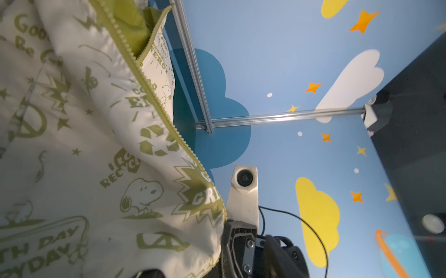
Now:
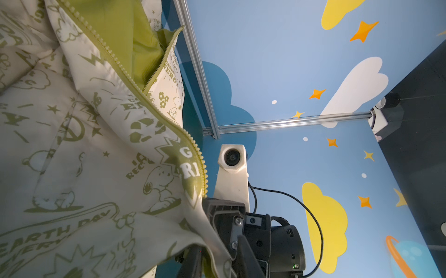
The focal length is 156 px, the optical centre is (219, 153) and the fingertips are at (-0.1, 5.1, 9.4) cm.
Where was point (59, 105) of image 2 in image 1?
[10, 88]
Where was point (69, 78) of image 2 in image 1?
[25, 50]
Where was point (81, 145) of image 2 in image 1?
[42, 142]
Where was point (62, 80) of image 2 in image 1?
[14, 53]
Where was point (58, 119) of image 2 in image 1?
[9, 107]
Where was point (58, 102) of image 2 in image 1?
[9, 83]
